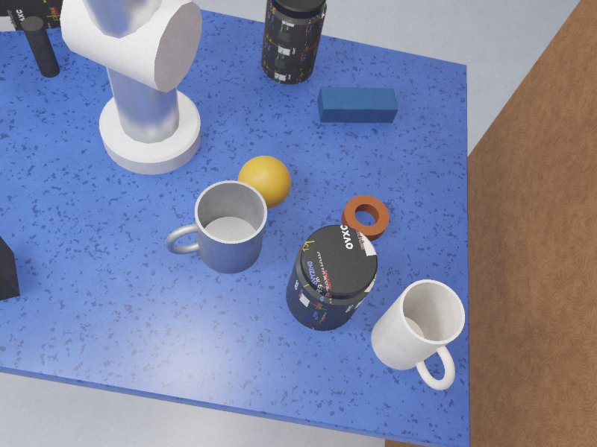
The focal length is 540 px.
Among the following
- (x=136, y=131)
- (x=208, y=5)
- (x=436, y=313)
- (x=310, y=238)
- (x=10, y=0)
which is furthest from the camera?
(x=208, y=5)

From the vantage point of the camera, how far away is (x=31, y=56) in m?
0.758

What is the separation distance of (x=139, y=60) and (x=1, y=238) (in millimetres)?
249

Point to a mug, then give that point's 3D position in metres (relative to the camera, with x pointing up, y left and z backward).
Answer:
(225, 221), at (0.002, 0.091, -0.675)

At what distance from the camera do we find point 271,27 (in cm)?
71.6

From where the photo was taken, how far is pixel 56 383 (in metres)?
1.246

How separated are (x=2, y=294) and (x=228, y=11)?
1529 mm

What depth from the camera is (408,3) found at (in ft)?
6.632

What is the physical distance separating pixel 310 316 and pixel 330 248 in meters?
0.089

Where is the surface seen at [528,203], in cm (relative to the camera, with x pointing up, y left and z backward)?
(2.9, -33.7, -78.9)

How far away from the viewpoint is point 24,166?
0.678 m

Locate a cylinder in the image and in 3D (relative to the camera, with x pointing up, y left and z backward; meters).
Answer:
(41, 46), at (0.229, 0.332, -0.697)

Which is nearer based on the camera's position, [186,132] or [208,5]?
[186,132]

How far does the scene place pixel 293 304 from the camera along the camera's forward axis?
0.606m

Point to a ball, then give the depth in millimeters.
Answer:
[267, 179], 642 millimeters

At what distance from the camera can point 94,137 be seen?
2.332 feet

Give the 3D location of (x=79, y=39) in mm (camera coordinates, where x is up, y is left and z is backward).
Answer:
(183, 217, -535)

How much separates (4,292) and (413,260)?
47.7 cm

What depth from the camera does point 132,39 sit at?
0.516 m

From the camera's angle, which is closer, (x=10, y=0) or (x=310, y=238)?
(x=310, y=238)
